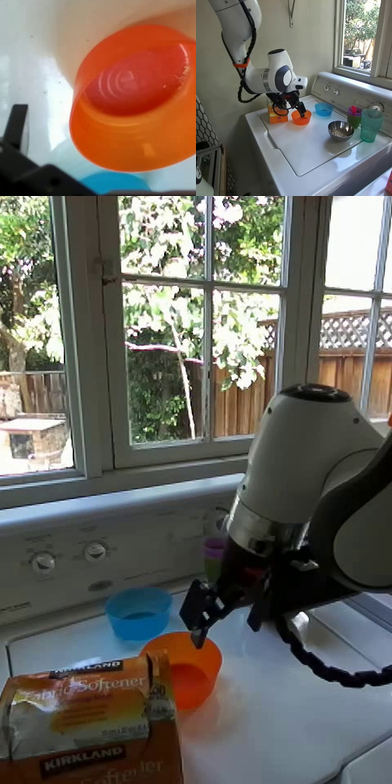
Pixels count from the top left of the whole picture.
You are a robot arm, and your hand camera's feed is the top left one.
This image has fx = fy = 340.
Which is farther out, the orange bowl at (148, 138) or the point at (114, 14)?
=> orange bowl at (148, 138)
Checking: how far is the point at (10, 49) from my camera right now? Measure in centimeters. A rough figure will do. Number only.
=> 24
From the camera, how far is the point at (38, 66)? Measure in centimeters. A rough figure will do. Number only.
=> 25
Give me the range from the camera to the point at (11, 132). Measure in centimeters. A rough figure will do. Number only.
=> 13
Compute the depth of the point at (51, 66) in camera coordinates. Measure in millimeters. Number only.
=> 254
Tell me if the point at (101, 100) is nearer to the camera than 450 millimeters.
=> Yes.
